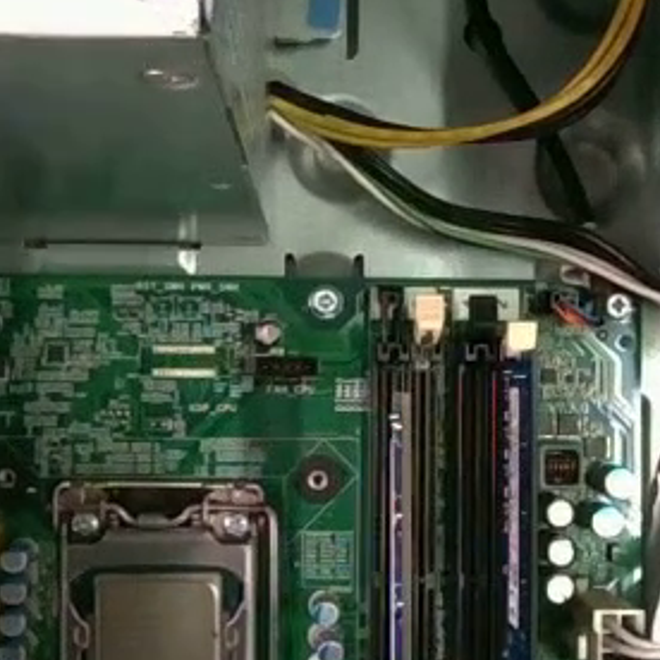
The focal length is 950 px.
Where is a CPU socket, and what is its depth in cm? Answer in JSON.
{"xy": [159, 555], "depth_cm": 22.5}
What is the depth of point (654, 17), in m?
0.248
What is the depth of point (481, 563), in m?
0.228
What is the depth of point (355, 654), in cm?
23.1
